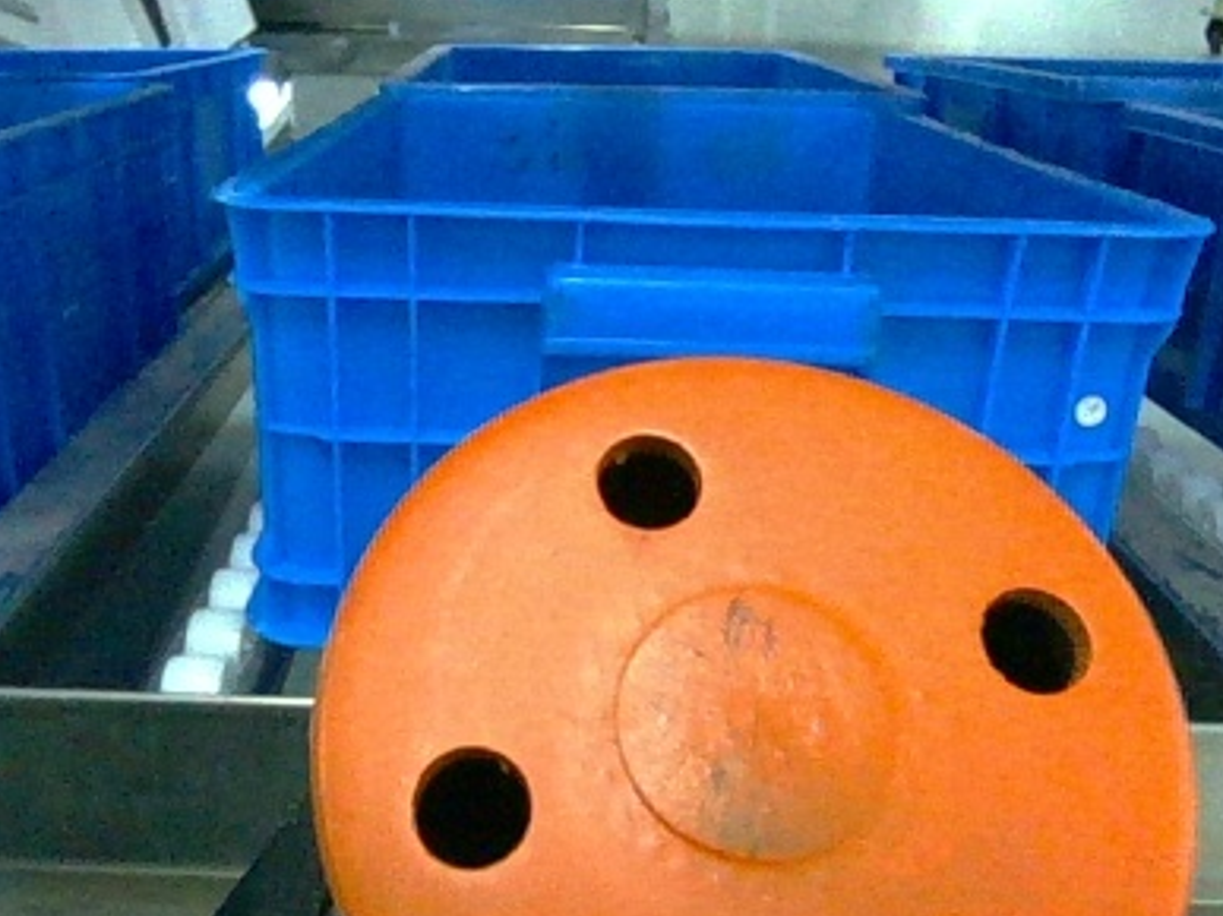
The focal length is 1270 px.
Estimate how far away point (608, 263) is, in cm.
40.1
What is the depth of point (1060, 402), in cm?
42.5
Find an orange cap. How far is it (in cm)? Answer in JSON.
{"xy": [760, 788], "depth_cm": 6.4}
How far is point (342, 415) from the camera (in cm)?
43.0
